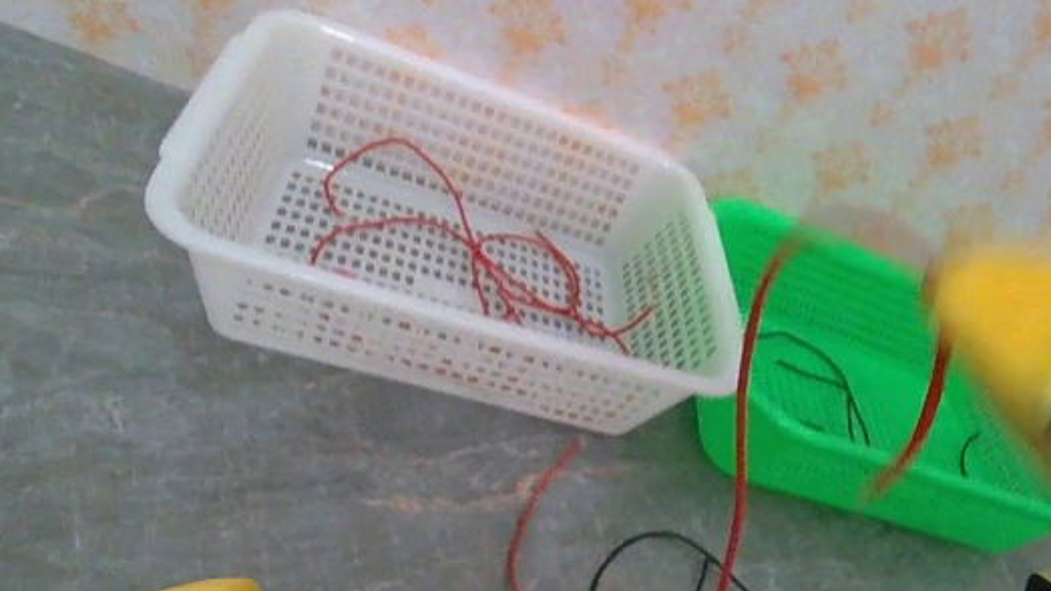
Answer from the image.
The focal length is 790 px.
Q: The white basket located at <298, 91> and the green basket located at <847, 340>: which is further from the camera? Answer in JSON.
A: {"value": "green basket"}
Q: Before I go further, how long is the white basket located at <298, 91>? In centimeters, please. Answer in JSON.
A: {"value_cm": 35.0}
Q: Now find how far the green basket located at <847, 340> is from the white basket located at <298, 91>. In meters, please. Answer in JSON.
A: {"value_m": 0.527}
